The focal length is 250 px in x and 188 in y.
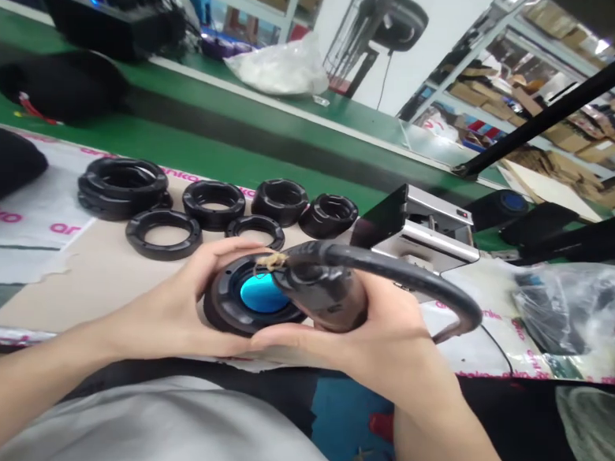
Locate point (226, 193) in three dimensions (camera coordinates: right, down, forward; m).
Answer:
(-0.116, -0.070, 0.363)

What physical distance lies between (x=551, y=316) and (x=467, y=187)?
2.037 ft

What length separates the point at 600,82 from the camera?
58.5cm

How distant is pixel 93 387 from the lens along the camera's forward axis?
1.111 ft

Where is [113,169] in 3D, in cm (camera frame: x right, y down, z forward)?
(-23.7, -9.9, 31.1)

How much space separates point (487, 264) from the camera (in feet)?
1.827

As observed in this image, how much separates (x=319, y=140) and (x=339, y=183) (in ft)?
0.723

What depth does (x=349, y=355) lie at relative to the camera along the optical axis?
13.9 cm

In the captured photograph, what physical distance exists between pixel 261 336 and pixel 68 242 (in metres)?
0.293

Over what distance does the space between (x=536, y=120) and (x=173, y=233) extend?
3.042 ft

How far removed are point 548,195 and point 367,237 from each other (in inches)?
41.85

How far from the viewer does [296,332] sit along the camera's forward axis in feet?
0.489

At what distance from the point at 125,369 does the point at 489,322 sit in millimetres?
639

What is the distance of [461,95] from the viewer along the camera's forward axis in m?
1.728

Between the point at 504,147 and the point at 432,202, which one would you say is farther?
the point at 504,147

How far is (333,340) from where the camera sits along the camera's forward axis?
14.5cm

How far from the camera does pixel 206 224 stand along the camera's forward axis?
35.3 centimetres

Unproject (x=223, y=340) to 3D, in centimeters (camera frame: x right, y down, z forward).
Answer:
(-6.1, 10.6, 17.1)

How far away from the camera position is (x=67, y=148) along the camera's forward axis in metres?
0.352
